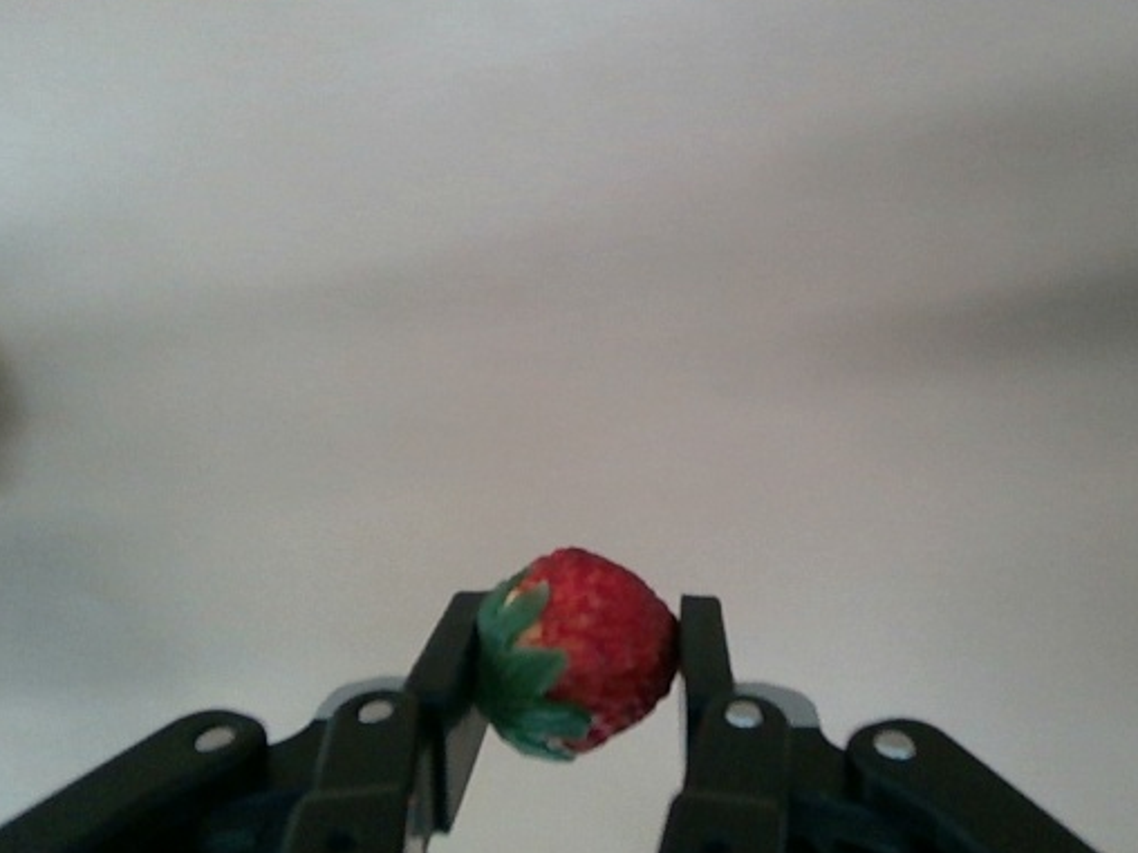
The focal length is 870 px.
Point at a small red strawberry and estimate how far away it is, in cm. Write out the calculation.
Pixel: (579, 636)
Edges: (483, 709), (654, 595)
Size in pixels = sqrt((654 - 483)^2 + (709 - 595)^2) = 206 px
True size ≈ 3.4 cm
Depth = focal length * true size / size in pixels = 870 * 3.4 / 206 = 14.4 cm
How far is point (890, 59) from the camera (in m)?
0.363
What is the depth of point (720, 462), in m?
0.449
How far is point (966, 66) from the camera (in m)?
0.357
